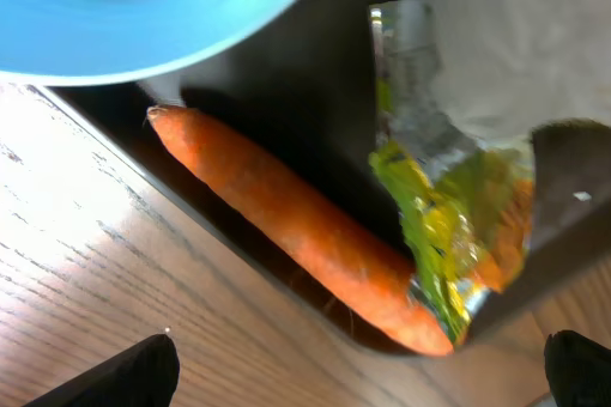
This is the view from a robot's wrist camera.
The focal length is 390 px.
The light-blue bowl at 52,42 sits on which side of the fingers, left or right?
left
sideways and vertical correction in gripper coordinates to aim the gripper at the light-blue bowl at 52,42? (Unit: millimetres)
68 millimetres to the left, 69 millimetres up
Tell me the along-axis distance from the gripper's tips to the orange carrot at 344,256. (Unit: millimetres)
approximately 35 millimetres
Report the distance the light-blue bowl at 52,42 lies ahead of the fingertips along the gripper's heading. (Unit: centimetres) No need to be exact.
approximately 2 centimetres
